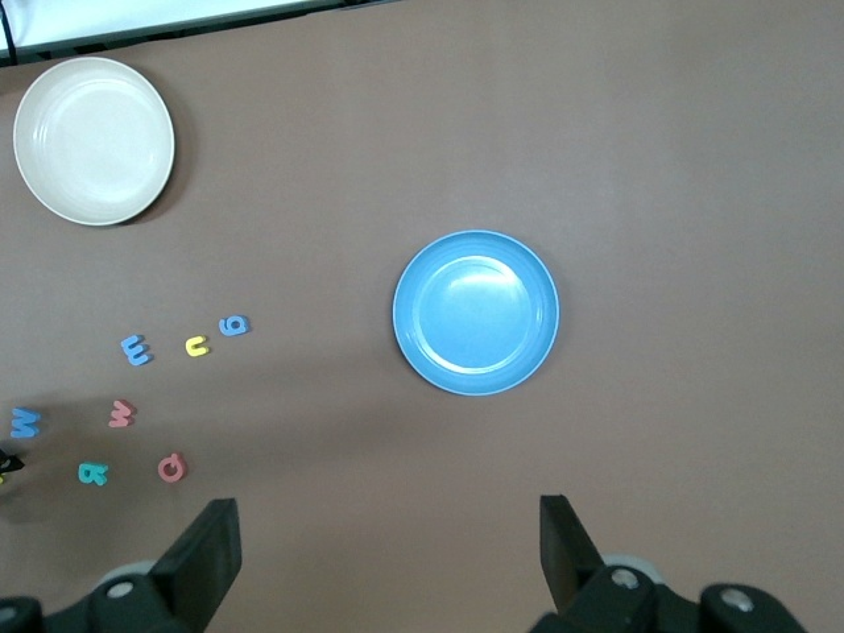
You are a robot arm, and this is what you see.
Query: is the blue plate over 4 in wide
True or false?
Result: True
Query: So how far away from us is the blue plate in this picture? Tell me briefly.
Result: Looking through the camera, the blue plate is about 24.6 in away.
